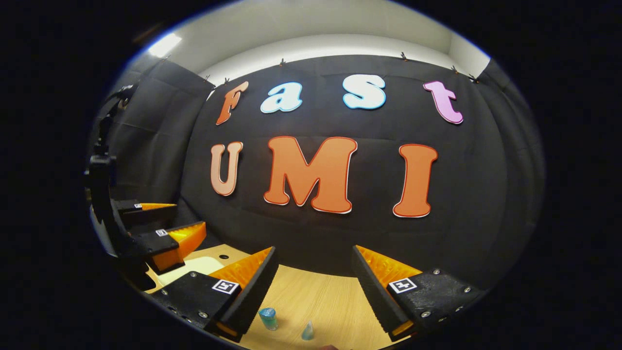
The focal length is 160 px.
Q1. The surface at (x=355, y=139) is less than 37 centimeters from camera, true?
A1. no

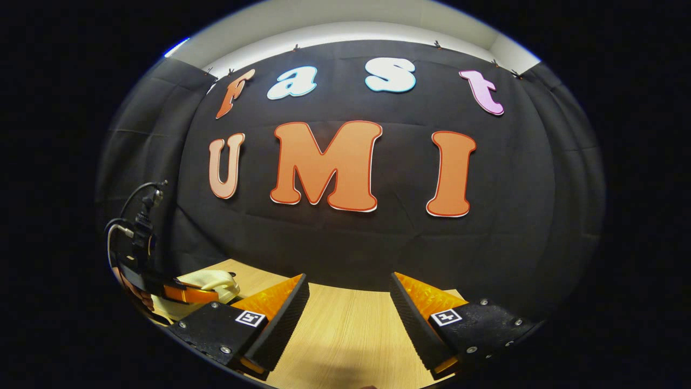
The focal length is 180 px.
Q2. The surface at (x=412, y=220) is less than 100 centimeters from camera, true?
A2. yes

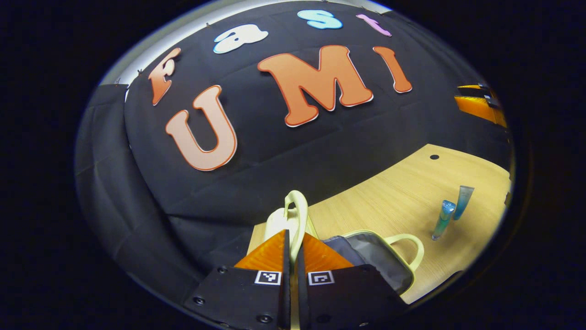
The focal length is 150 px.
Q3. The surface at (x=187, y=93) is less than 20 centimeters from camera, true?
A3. no

